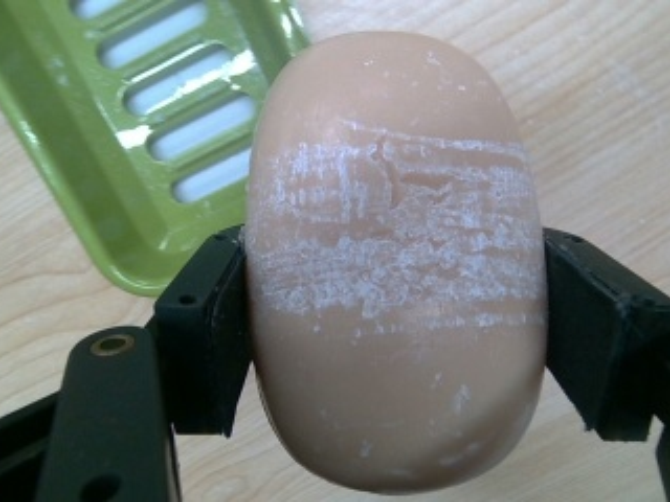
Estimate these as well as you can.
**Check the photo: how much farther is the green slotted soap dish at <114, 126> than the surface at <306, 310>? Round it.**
Estimated 9 centimeters.

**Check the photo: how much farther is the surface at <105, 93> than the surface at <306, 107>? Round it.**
Estimated 8 centimeters.

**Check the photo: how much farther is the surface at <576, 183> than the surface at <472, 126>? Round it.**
Estimated 9 centimeters.

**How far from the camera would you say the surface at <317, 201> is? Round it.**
That's 8 centimeters.

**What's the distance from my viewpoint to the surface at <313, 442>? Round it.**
Roughly 8 centimeters from the viewpoint.

